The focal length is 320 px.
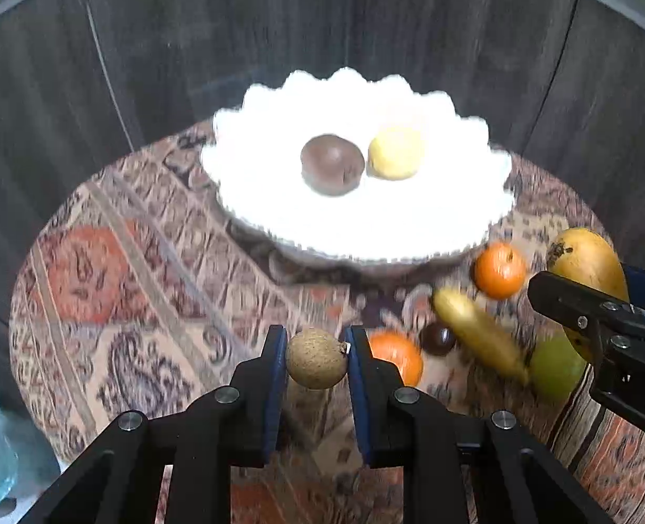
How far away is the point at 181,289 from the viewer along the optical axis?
24.9 cm

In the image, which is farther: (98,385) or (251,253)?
(251,253)

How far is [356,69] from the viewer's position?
56.4 centimetres

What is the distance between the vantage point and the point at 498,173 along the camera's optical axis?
266mm

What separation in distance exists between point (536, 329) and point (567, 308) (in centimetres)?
16.7

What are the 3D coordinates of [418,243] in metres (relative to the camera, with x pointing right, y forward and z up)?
(0.067, 0.219, 0.013)

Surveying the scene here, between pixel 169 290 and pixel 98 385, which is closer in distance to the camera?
pixel 98 385

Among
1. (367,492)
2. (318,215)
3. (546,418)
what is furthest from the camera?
(318,215)

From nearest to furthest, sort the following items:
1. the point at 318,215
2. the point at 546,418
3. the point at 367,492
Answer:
the point at 367,492, the point at 546,418, the point at 318,215

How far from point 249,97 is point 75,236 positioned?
0.243 m

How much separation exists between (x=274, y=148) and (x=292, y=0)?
311 millimetres

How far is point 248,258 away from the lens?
0.271 metres

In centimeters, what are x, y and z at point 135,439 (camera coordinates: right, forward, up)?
(-4.1, 5.5, -4.0)

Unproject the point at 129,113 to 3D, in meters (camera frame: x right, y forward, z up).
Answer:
(-0.276, 0.367, 0.212)

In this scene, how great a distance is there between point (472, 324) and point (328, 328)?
107 millimetres

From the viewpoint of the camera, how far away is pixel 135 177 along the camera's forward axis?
0.329m

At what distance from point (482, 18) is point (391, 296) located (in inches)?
16.06

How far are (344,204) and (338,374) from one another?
0.704 ft

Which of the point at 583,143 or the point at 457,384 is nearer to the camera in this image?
the point at 457,384

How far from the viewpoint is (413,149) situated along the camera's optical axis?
0.964ft

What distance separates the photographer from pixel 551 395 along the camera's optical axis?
0.181 meters

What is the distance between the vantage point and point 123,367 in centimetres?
20.4

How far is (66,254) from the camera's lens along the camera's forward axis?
0.851ft
